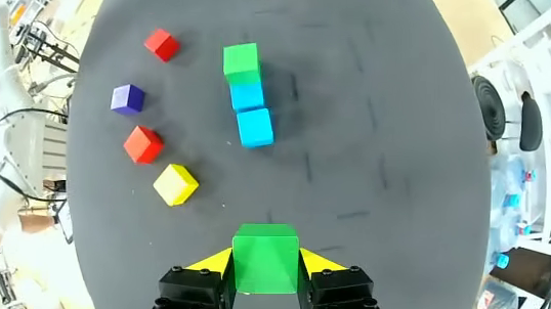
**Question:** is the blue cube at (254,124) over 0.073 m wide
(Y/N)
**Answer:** N.

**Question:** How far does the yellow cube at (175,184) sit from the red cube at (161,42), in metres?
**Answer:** Approx. 0.18 m.

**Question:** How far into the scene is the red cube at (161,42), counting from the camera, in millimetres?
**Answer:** Approx. 204 mm.

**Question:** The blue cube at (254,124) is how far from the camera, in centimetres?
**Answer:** Approx. 19 cm.

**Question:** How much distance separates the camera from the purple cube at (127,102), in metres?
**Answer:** Approx. 0.20 m.

